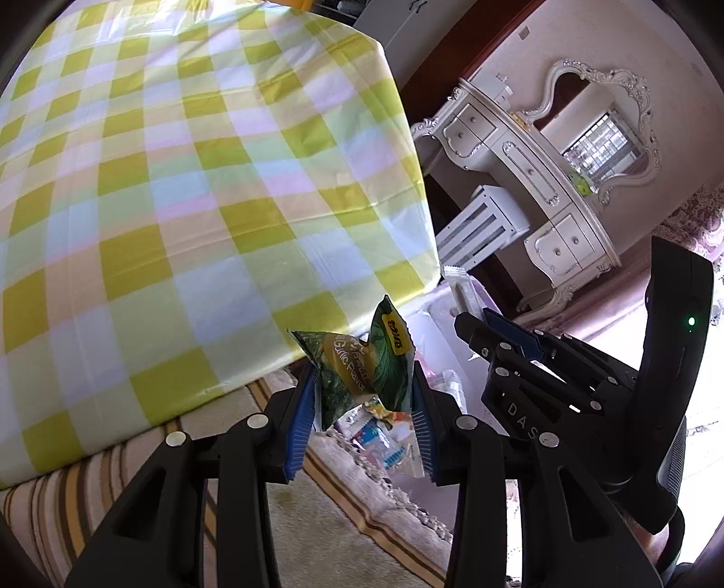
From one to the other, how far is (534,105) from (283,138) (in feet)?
5.536

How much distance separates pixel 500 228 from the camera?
1042 mm

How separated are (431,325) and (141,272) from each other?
0.440 meters

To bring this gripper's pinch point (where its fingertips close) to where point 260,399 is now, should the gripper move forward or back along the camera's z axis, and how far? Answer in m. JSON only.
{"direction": "forward", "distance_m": 0.036}

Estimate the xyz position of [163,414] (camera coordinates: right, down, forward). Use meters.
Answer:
(-0.122, 0.069, 0.128)

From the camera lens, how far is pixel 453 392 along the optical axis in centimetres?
32.7

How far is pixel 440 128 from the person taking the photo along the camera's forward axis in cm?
121.8

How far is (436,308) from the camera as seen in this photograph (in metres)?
0.480

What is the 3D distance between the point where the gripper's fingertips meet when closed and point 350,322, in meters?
0.102

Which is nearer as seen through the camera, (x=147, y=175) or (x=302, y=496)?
(x=302, y=496)

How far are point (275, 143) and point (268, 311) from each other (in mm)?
221

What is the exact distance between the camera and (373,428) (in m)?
0.288

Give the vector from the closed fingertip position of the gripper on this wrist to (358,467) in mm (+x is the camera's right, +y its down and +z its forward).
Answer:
(-3, 73, 27)

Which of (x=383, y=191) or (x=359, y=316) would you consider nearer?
(x=359, y=316)

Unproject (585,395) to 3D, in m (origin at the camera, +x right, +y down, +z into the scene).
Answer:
(0.104, 0.044, 0.094)

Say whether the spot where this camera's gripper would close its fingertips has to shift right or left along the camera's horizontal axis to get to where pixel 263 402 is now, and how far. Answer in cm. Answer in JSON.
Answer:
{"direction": "left", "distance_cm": 6.5}

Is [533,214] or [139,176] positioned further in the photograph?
[533,214]

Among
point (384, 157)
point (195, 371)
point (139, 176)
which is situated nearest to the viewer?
point (195, 371)

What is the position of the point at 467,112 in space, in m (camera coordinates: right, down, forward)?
(0.516, -0.933, 1.083)

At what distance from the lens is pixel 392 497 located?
0.503 ft

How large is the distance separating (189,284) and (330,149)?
0.236m

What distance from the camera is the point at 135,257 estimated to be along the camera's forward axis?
0.510ft

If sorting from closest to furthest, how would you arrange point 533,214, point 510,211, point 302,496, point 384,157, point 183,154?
point 302,496
point 183,154
point 384,157
point 510,211
point 533,214

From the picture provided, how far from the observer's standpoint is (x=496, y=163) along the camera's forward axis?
4.250ft

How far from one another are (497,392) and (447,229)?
122.2 cm

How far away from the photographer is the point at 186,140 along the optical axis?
22.6 cm

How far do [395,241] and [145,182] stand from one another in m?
0.274
